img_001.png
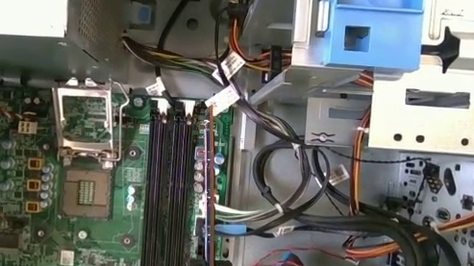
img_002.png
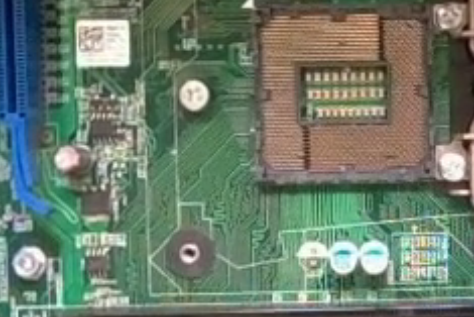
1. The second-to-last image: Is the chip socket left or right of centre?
Left.
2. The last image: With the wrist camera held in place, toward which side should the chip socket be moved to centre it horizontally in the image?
Left.
